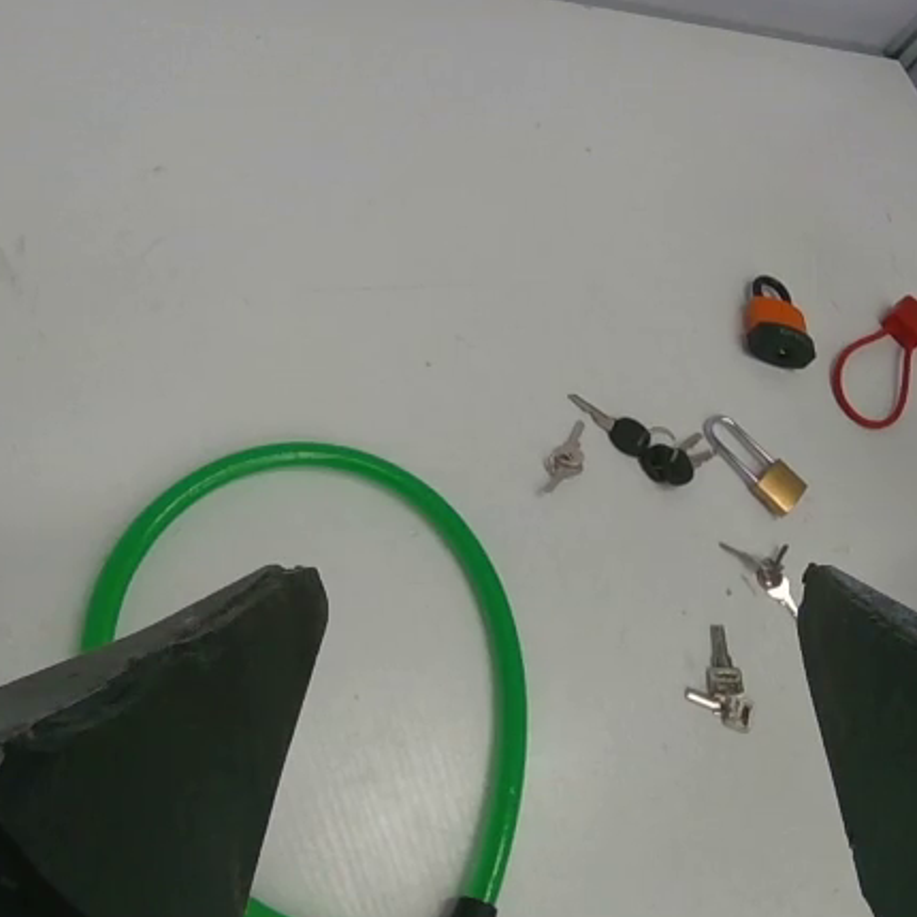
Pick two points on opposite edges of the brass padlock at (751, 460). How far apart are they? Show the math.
True span ≈ 7.5 cm
Edges: (709, 418), (795, 504)
Apparent span = √((795 - 709)² + (504 - 418)²) = 122 px
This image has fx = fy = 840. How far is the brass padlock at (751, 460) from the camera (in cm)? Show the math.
Depth = focal length · true span / apparent span = 840 · 7.5 / 122 = 51.6 cm
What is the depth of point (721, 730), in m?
0.438
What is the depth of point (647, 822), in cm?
39.9
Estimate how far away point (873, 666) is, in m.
0.111
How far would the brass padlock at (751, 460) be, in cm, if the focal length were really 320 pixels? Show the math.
Depth = focal length · true span / apparent span = 320 · 7.5 / 122 = 19.7 cm
